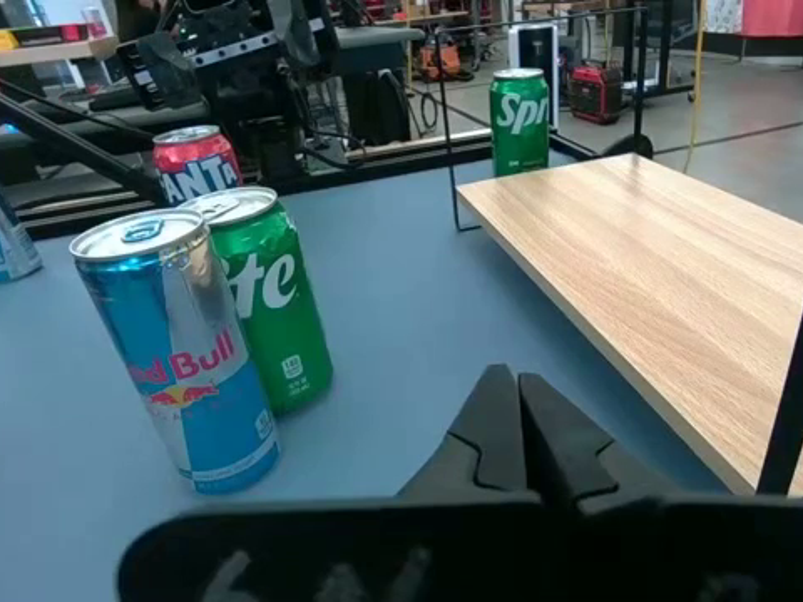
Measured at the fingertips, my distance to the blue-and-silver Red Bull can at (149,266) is 18.2 cm.
